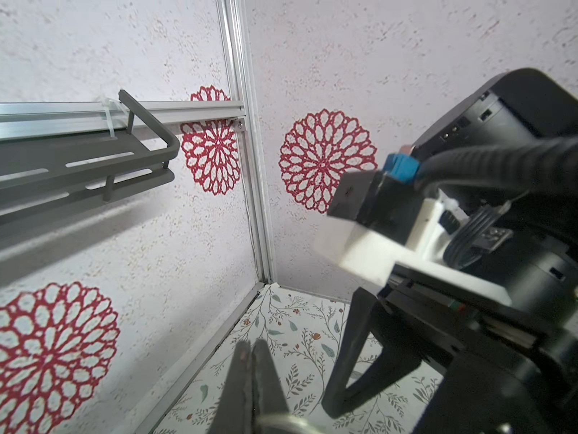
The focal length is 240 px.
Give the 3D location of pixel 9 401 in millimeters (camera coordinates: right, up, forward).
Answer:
(-294, -184, 219)

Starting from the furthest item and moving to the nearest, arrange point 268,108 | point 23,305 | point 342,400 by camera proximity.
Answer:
point 268,108 → point 23,305 → point 342,400

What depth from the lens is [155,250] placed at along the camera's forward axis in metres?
0.356

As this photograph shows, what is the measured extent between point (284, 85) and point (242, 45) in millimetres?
108

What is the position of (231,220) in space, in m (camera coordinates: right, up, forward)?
(-0.127, -0.007, 0.508)

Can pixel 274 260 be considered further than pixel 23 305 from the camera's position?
Yes

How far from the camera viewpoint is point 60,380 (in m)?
0.258

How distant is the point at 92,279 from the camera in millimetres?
280

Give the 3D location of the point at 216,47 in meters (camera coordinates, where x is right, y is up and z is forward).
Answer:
(-0.131, 0.283, 0.417)

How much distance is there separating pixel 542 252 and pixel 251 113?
507 mm

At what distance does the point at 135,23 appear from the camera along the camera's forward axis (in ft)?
0.955

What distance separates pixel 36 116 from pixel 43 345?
234mm

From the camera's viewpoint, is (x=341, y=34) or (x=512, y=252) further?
(x=341, y=34)

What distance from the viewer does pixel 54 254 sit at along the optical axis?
24.3 cm

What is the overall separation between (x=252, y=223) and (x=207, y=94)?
0.896 feet

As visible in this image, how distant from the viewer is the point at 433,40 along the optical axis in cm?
39.8

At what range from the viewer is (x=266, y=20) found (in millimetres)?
475

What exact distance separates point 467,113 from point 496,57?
0.364m

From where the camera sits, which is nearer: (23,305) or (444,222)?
(444,222)

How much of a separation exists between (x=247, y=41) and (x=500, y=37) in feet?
1.302

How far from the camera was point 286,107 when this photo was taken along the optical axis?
529 millimetres

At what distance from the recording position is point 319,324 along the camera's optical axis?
49.8 cm

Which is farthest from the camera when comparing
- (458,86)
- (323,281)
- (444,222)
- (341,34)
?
(323,281)
